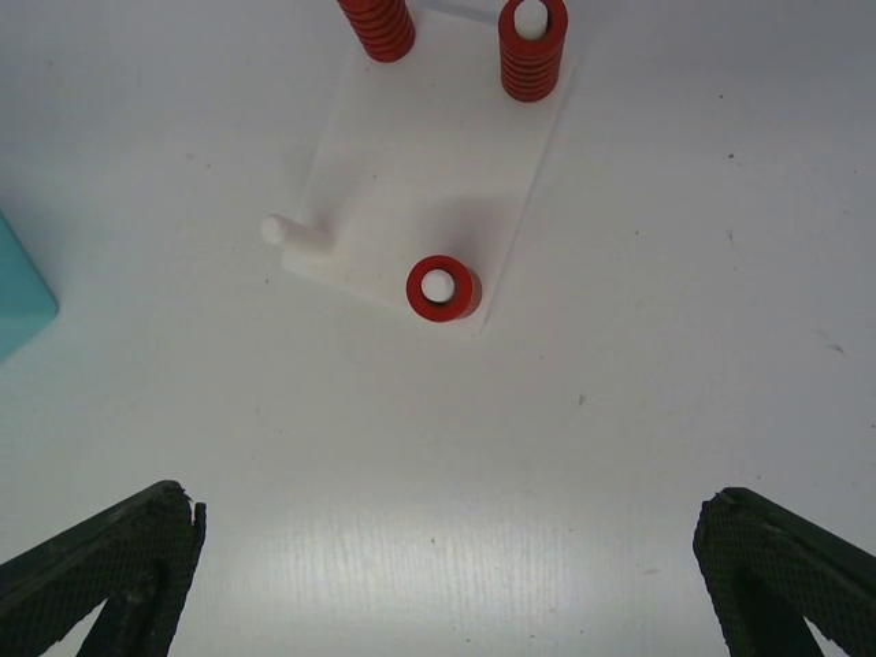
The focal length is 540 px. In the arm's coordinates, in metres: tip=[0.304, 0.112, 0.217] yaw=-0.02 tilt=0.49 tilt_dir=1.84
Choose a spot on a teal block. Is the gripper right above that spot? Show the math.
Teal block: pixel (29, 307)
Where the gripper would land: (498, 393)
Gap right in the image ≈ -0.283 m
Gap up in the image ≈ 0.051 m
Image right, in the arm's axes = (cos(yaw), sin(yaw)) = (cos(-0.02), sin(-0.02)) = (1.000, -0.020)
Image up, in the arm's axes = (-sin(yaw), cos(yaw)) = (0.020, 1.000)
Move = gap right × image right + gap up × image up = -0.283 × (1.000, -0.020) + 0.051 × (0.020, 1.000) = (-0.282, 0.057) m
Goal = tip + move = (0.304, 0.112) + (-0.282, 0.057) = (0.022, 0.169) m
Length of the move = √((-0.282)² + 0.057²) = 0.288 m
Lined up (within 0.02 m)? 0.288 ≥ 0.02, so no
